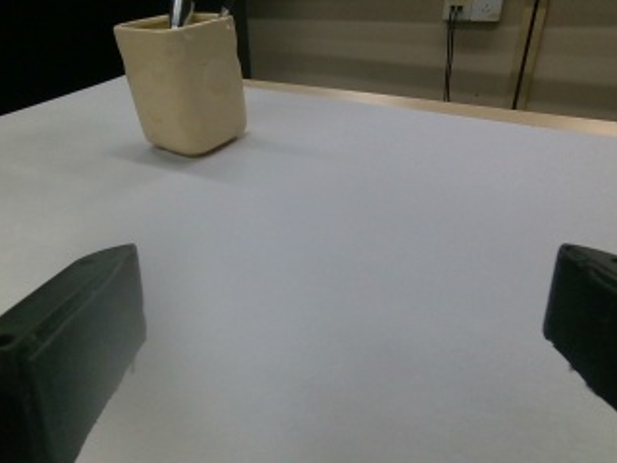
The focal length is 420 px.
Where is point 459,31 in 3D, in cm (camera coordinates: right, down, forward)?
(48.6, -64.1, 134.0)

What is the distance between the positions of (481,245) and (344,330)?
105mm

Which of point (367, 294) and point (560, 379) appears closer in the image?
point (560, 379)

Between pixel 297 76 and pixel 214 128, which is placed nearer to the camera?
pixel 214 128

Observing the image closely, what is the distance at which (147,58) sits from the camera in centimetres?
33.5

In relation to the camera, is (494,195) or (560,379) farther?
(494,195)

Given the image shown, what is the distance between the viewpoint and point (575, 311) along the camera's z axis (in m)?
0.085

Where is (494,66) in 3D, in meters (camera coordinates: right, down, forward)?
(0.603, -0.534, 1.354)

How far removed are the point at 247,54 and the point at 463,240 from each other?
5.310 feet

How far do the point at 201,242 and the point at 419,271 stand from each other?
13.7cm

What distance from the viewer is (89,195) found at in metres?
0.334

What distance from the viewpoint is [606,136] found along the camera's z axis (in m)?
0.365

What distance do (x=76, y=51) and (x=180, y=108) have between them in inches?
27.55

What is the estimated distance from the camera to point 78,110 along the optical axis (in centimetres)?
52.9

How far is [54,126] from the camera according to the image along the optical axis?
0.483m

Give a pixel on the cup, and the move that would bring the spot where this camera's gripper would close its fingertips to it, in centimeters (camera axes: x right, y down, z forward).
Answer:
(180, 87), offset (-11.3, -12.4, 22.8)

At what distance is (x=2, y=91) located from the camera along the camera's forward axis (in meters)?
0.762

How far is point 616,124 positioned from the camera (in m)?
0.427
